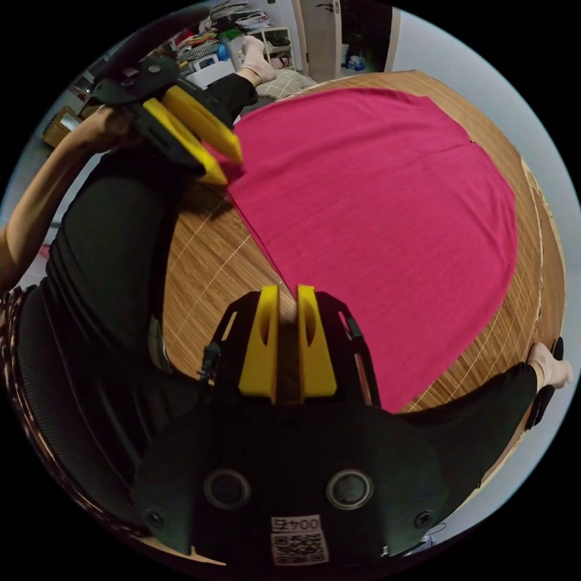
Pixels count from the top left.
Find the depth of point (224, 232).
25.8 centimeters

Find the depth of point (203, 195).
26.6 centimeters

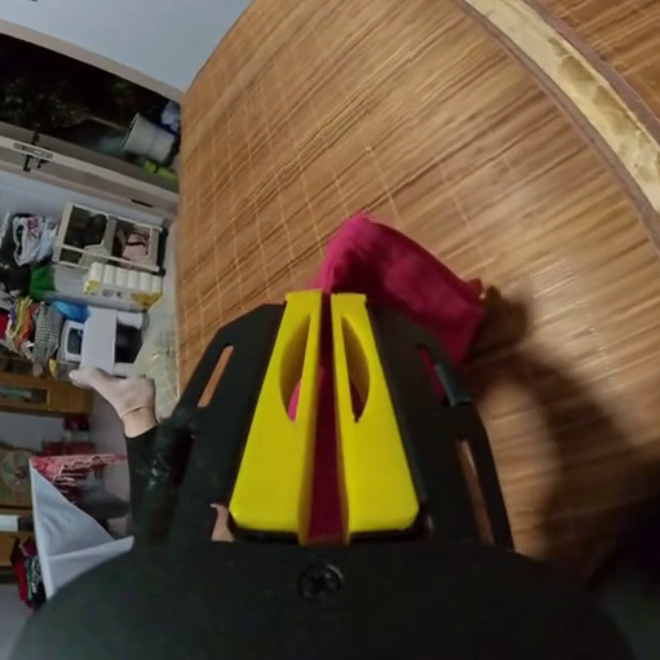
Find the depth of point (603, 420).
28.3 centimeters

Find the depth of point (277, 122).
73.6 centimeters

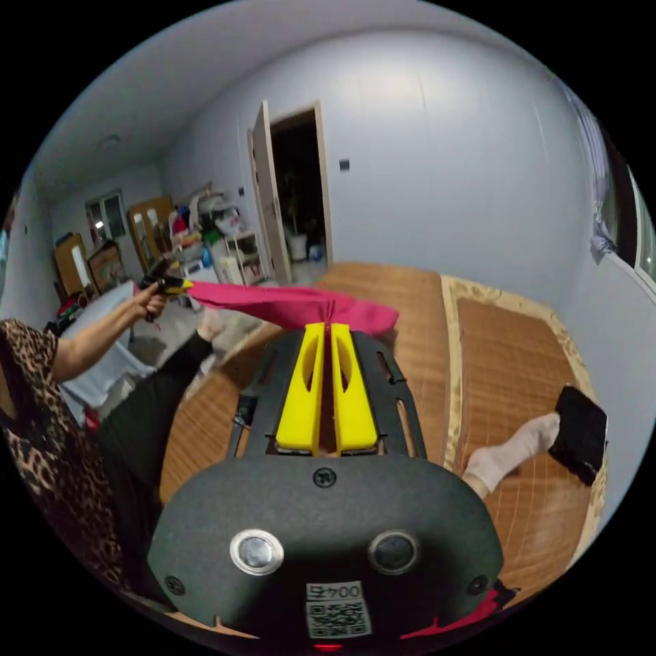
Find the depth of point (243, 340).
101.1 centimeters

Find the depth of point (370, 264).
169.6 centimeters

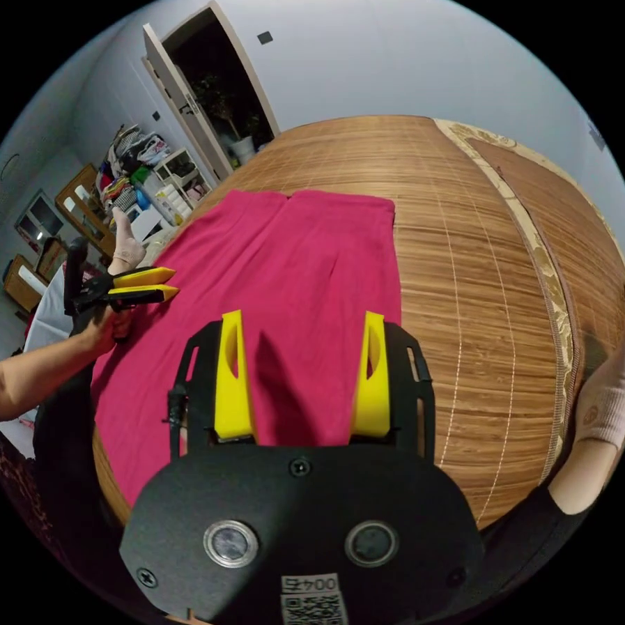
Find the depth of point (436, 207).
29.7 centimeters

Find the depth of point (235, 214).
42.4 centimeters

